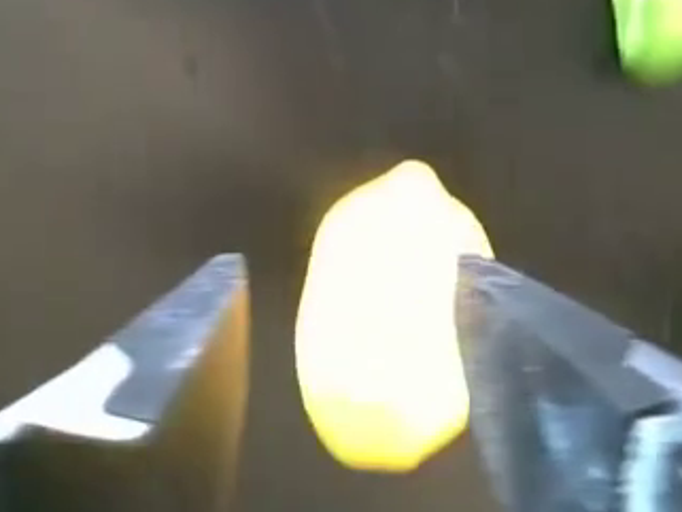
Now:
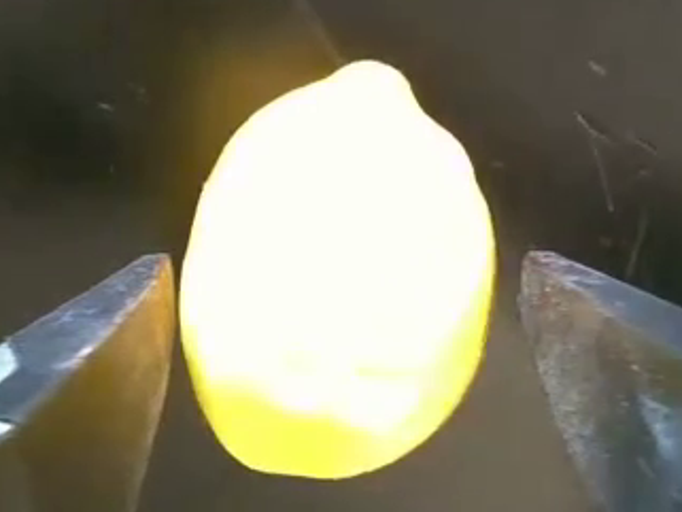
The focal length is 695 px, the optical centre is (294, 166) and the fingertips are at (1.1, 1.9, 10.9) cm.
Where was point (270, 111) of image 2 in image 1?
[347, 200]
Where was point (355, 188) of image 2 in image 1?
[404, 243]
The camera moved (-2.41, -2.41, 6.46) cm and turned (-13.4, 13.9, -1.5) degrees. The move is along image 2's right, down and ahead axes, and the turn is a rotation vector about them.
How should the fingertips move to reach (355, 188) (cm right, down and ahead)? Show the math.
Same point in image 1: (404, 243)
Lens distortion: small
Without the rotation = (404, 243) rotated by (13.4, -13.9, 1.5) degrees = (234, 80)
Shift in x = 234 - 355 = -121 px
Pixels from centre = 234 - 294 = -60 px
Depth = (focal length · move right - pixels from centre · move ahead) / shift = (695 · (-2.41) - (-60) · 6.46) / (-121) = (-1674.95 - (-387.6)) / (-121) = -1287.35 / (-121) = 10.6 cm
Right of the camera = (x - centre x) · depth / focal length = (355 - 294) · 10.6 / 695 = 0.9 cm
Down from the camera = (y - centre y) · depth / focal length = (188 - 166) · 10.6 / 695 = 0.3 cm
From the fingertips = (right, down, depth) - fingertips = (0.9, 0.3, 10.6) - (1.1, 1.9, 10.9) = (-0.2, -1.6, -0.3) cm
Between the fingers? maybe
